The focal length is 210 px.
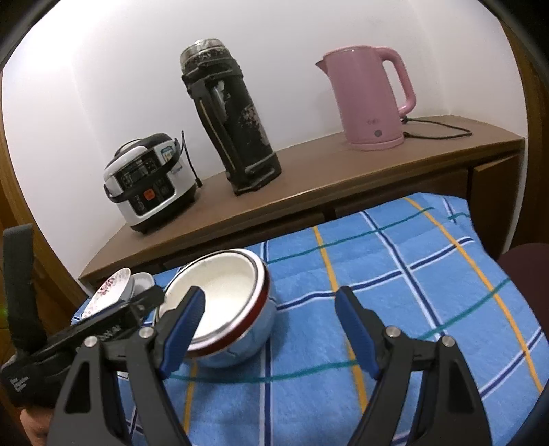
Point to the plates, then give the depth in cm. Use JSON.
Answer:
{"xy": [112, 291], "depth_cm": 33.7}

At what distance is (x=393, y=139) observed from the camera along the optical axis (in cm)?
34.8

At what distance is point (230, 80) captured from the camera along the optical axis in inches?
12.05

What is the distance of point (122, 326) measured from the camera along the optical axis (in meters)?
0.100

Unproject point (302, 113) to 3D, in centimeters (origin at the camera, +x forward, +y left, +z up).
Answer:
(59.1, -11.0, 39.1)

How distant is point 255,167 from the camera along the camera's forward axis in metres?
0.379

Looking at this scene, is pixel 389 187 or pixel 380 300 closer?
pixel 380 300

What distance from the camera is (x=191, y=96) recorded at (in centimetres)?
29.9

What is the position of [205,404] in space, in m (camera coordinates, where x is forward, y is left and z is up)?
(0.142, 0.059, -0.159)

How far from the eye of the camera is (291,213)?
33.9cm

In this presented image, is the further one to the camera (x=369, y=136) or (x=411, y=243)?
(x=369, y=136)

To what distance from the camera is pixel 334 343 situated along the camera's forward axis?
15.9 centimetres

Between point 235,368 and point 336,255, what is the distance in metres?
0.171

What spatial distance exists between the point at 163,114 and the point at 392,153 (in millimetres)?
703

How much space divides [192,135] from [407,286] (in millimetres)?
719

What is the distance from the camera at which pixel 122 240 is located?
52.0cm

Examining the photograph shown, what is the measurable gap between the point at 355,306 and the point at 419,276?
0.462ft

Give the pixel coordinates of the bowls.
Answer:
[234,308]

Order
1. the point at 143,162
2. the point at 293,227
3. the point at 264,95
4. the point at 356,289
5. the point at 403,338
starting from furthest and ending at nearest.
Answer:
the point at 264,95 → the point at 143,162 → the point at 293,227 → the point at 356,289 → the point at 403,338
